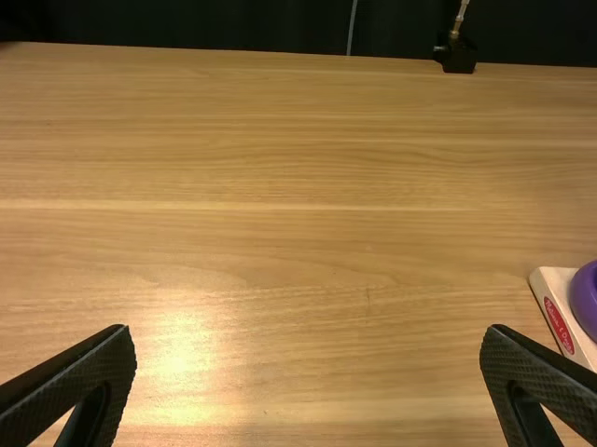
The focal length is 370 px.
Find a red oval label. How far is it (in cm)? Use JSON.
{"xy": [558, 326], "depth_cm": 23.0}
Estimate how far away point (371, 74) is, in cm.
52.1
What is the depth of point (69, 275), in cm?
24.7
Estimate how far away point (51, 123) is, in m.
0.382
